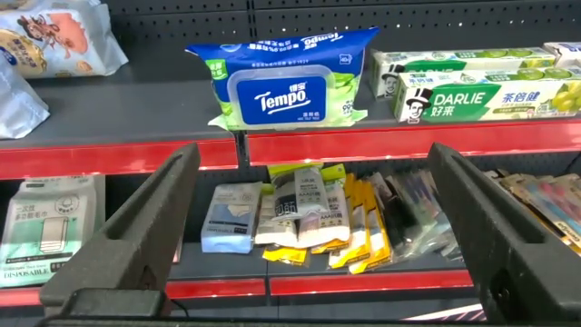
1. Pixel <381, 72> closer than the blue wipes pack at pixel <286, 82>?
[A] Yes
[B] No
B
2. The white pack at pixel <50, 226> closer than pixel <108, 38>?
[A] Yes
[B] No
B
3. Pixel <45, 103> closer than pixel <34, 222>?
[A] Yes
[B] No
A
